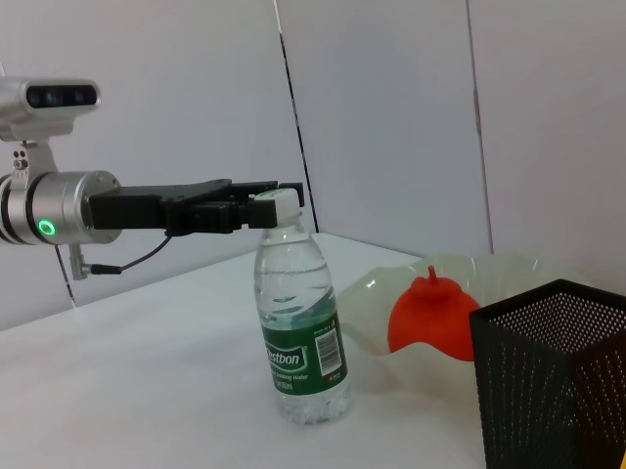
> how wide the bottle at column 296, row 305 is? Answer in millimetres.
The bottle at column 296, row 305: about 58 mm.
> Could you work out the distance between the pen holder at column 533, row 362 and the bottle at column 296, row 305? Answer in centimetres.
The distance is about 17.9 cm.
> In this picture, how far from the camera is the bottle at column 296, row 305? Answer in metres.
About 0.425 m.
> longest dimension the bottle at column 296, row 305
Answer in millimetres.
It measures roughly 178 mm.
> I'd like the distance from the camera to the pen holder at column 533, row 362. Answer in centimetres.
Roughly 29.4 cm.
